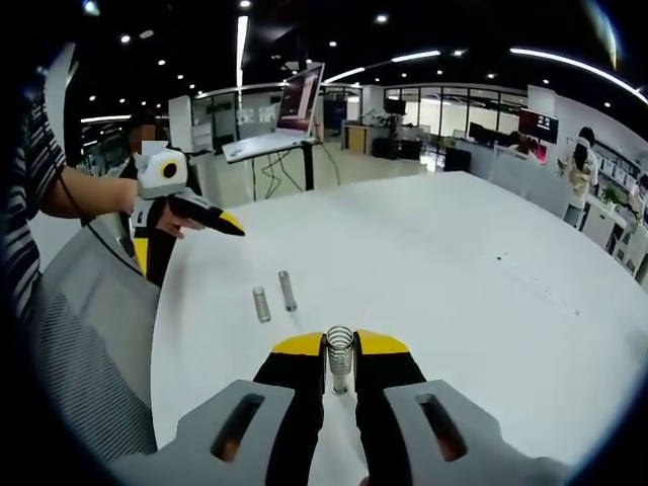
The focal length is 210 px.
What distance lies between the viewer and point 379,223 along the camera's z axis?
0.45 metres

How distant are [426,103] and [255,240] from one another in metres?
5.91

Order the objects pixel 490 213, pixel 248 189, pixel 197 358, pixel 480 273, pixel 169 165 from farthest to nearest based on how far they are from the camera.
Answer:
pixel 248 189, pixel 490 213, pixel 480 273, pixel 169 165, pixel 197 358

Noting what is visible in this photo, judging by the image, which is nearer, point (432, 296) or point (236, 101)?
point (432, 296)

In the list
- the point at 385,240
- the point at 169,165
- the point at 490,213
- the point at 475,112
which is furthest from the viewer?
the point at 475,112

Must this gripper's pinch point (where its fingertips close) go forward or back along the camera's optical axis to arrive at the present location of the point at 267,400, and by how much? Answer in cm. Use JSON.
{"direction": "back", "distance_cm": 7.7}

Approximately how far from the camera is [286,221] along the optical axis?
1.546ft

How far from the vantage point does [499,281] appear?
274 mm

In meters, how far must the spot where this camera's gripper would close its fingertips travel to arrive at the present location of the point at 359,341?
0.03

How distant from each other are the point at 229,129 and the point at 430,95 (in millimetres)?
5184

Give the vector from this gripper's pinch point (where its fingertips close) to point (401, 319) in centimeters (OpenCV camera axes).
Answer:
(8.0, 3.5, 11.4)

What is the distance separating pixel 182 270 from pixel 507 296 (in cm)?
55.8

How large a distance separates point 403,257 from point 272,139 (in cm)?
60.2

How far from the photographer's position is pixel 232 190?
113.91 inches

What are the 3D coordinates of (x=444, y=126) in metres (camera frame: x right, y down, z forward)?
(2.781, -2.813, 4.231)

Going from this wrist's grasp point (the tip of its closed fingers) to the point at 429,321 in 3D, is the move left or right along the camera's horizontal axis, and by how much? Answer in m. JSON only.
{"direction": "right", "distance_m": 0.117}

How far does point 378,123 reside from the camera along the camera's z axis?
171.34 inches

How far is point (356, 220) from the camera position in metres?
0.47

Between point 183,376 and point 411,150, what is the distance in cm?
513.2

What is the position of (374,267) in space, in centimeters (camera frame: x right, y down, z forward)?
(6.5, 4.3, 32.7)

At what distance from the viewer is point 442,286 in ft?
0.93

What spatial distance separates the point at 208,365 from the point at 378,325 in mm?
205

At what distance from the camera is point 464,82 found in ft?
11.00

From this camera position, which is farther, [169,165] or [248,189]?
[248,189]

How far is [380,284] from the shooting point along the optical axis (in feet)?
0.97

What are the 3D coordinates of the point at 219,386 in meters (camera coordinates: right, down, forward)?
(-0.117, 0.152, 0.161)

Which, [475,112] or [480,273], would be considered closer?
[480,273]
